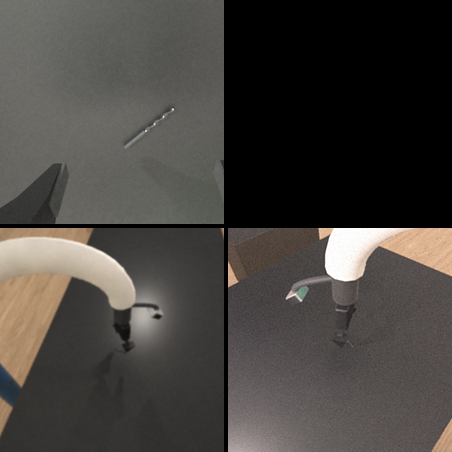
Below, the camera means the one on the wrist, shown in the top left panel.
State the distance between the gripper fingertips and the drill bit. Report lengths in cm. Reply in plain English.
Something like 4.3 centimeters.
